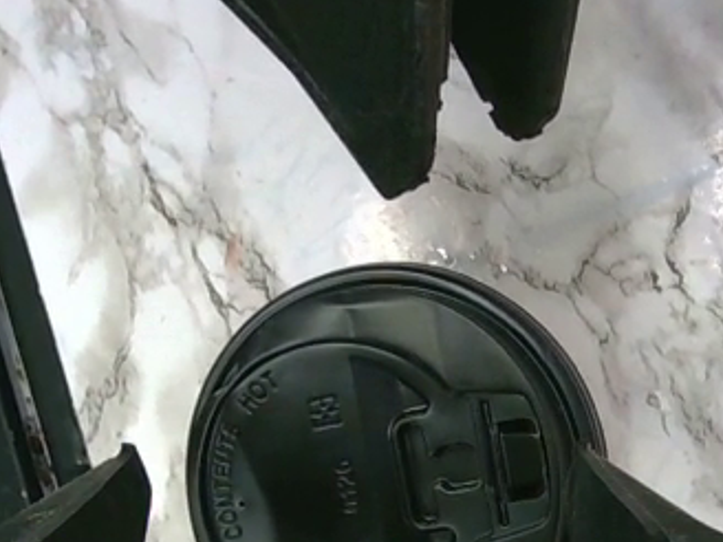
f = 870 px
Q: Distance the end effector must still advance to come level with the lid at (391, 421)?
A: 0.8 inches.
